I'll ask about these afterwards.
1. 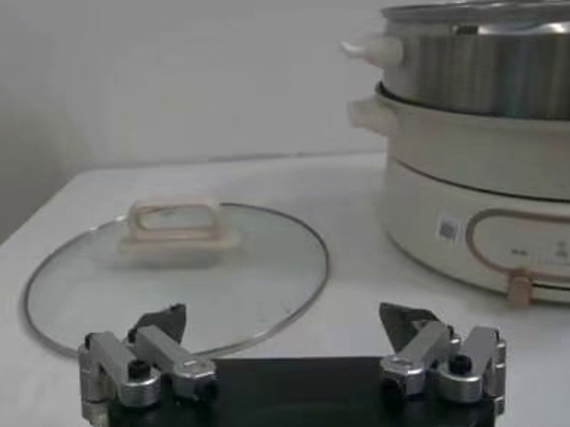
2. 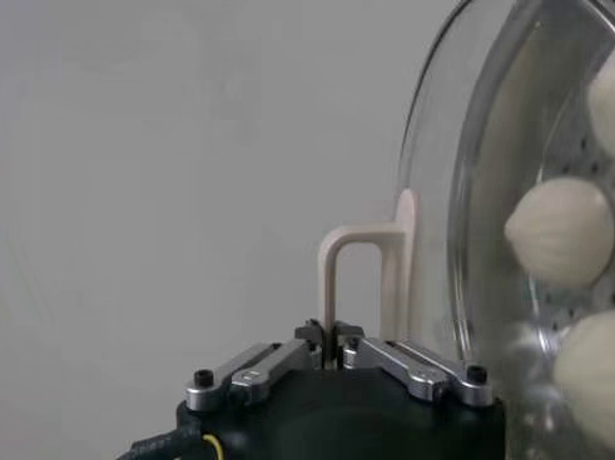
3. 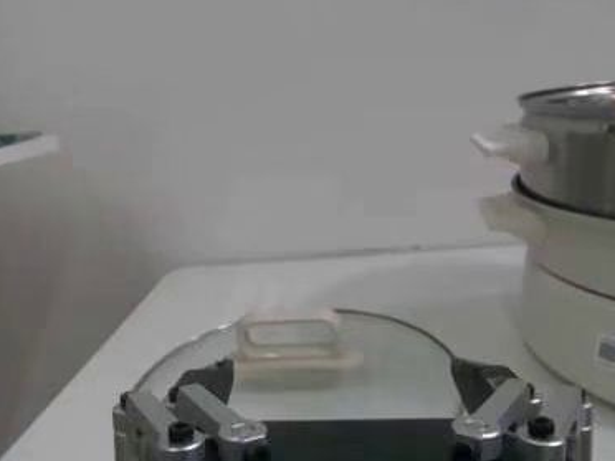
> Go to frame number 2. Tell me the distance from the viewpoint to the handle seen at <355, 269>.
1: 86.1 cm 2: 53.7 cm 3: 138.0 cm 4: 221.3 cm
2
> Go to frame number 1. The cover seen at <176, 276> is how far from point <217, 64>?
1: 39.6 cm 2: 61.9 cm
1
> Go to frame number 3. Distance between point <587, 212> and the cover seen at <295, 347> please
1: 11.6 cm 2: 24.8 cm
2
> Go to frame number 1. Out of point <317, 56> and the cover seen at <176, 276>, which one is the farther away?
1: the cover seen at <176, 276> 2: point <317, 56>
2
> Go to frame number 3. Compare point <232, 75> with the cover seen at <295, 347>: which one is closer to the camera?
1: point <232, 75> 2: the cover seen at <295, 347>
2
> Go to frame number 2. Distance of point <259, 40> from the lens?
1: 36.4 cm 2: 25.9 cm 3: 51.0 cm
3
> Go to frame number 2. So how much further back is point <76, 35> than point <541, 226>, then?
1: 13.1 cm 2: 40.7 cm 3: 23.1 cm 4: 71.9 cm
3
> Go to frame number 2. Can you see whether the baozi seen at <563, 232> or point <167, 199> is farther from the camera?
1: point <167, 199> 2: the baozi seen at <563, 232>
1
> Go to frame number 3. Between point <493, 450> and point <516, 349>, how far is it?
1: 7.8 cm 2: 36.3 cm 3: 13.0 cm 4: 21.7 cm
2
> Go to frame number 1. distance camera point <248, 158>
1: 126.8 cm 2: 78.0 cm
2
